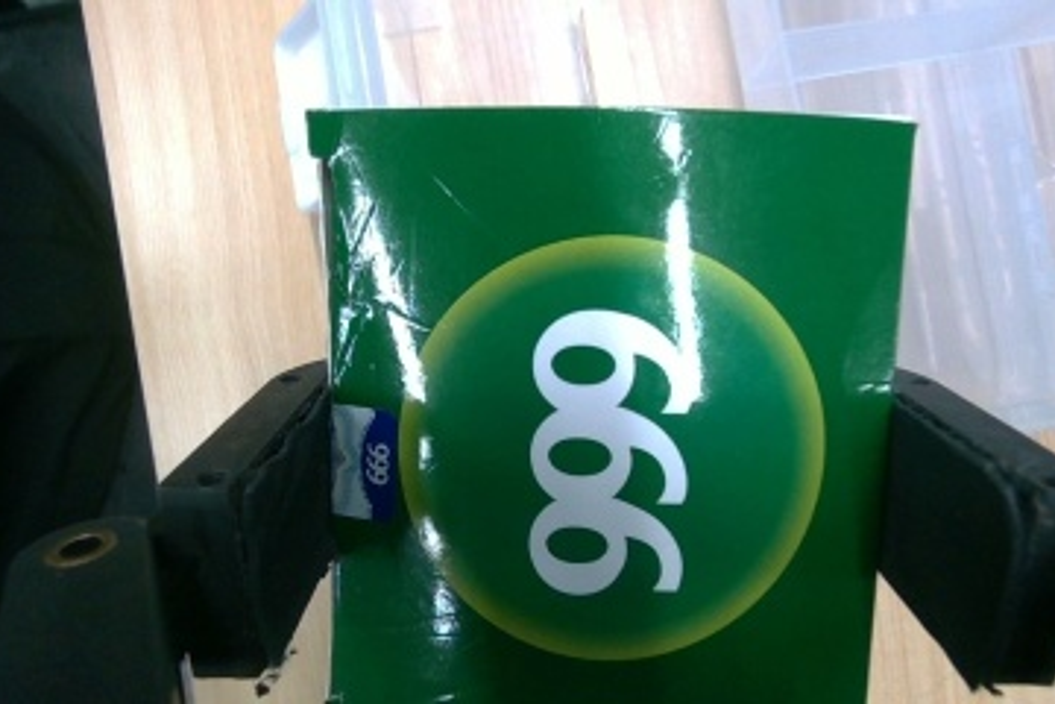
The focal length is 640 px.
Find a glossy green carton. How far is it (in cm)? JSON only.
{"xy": [616, 271], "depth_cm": 7.7}
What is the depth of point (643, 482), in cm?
7.9
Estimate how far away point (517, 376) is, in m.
0.078
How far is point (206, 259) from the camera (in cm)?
29.0
